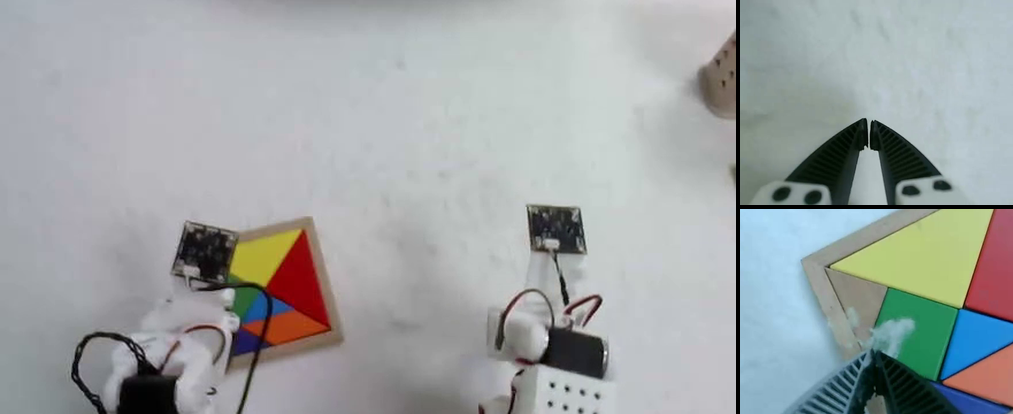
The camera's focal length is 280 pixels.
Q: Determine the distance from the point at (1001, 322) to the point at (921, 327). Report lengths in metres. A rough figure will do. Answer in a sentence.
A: That's roughly 0.04 m.
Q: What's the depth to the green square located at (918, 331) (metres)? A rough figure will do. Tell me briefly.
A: Roughly 0.13 m from the viewpoint.
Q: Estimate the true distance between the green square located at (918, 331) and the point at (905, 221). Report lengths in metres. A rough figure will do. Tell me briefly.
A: Roughly 0.06 m.
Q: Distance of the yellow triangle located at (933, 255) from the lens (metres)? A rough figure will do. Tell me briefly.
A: Around 0.13 m.
